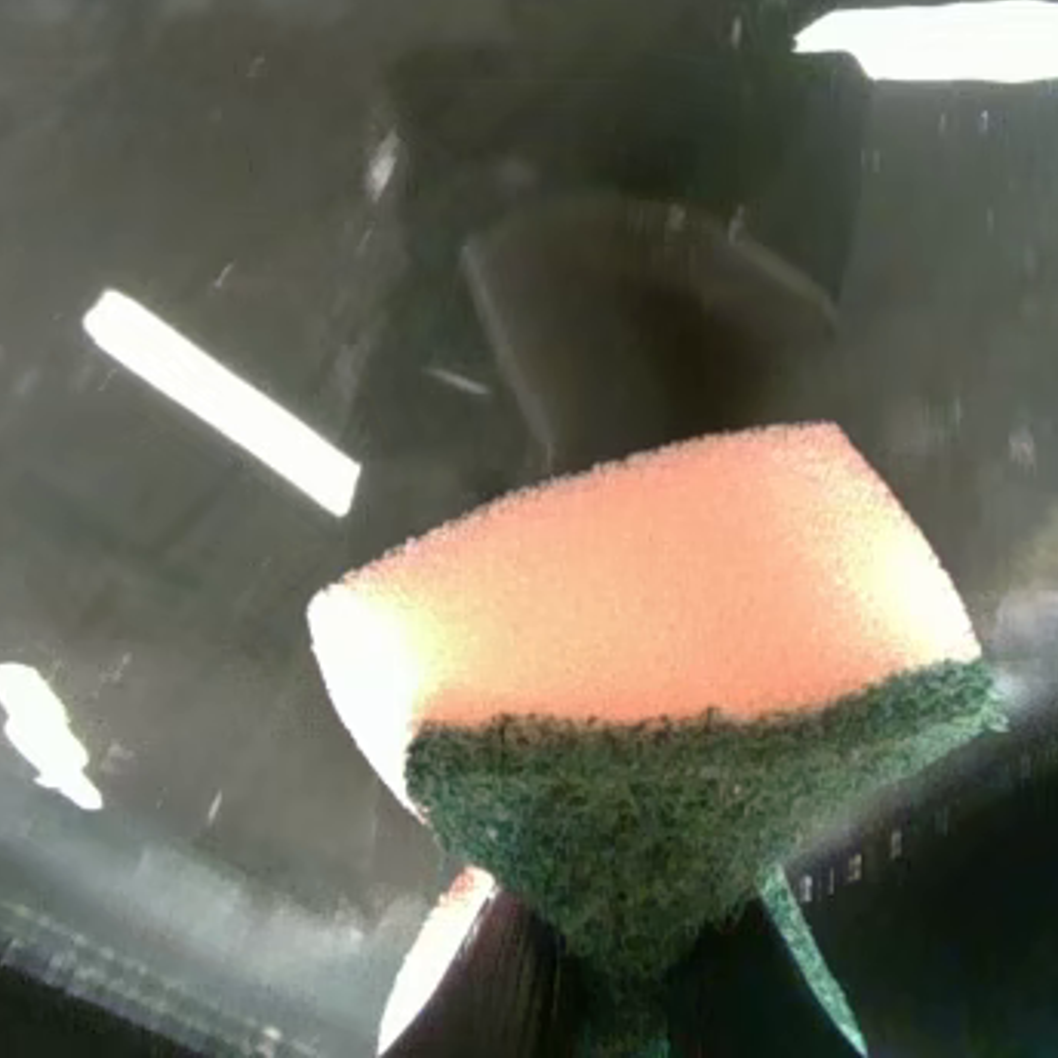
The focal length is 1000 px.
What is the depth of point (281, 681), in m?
0.14
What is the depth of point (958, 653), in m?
0.08
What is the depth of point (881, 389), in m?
0.12
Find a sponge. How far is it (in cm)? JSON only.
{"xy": [653, 659], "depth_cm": 7.0}
